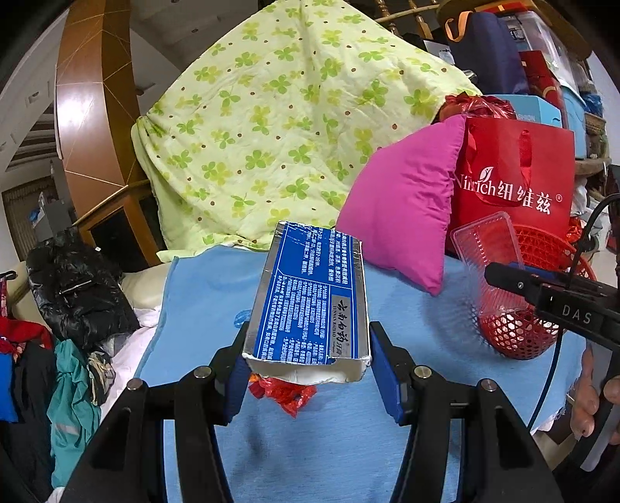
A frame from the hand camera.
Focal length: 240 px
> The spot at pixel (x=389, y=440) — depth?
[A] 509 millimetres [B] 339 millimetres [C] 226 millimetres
[C]
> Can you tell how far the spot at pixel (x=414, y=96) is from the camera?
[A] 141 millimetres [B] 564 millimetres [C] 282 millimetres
[B]
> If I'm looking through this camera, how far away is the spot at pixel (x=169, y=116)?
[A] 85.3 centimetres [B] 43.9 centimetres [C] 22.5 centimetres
[A]
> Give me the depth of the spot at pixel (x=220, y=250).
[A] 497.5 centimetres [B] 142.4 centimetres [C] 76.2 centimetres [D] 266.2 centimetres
[C]
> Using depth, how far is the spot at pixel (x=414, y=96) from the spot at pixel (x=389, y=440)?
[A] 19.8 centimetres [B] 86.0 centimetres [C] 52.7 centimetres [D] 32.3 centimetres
[B]
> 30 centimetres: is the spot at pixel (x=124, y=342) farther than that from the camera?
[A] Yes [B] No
[A]
